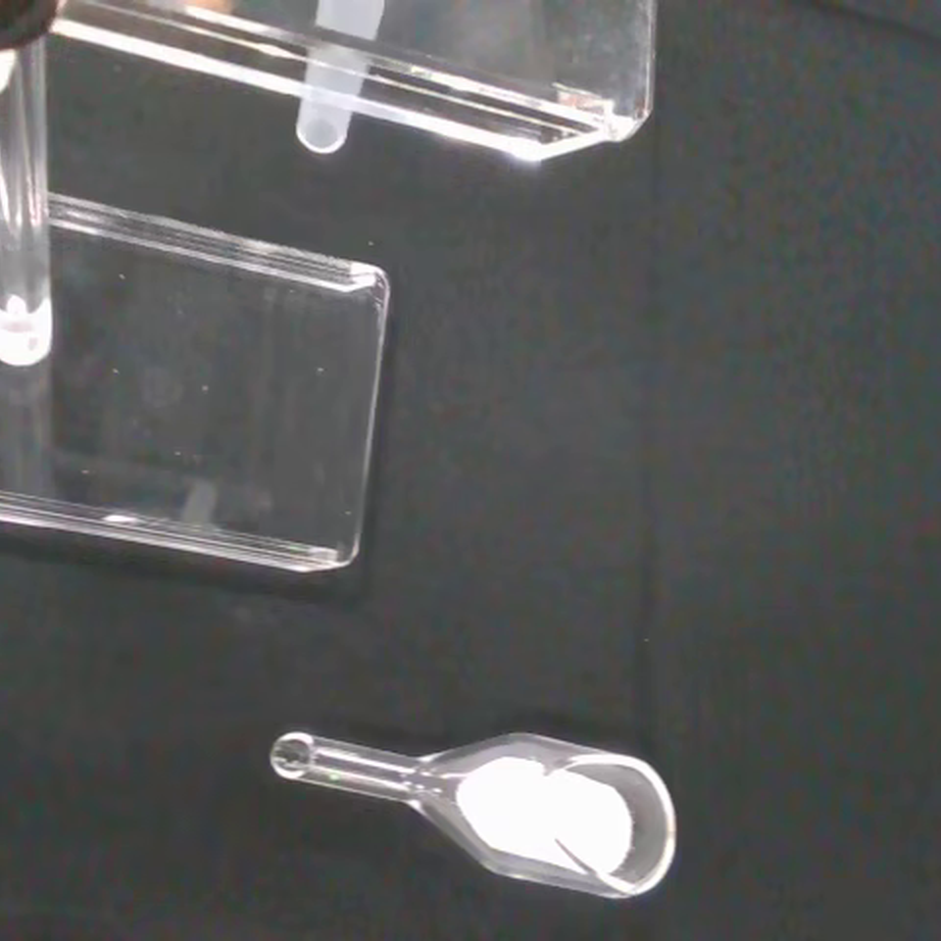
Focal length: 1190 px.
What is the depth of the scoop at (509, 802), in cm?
30.7
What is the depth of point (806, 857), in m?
0.336
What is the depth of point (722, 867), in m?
0.329
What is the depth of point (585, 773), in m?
0.316
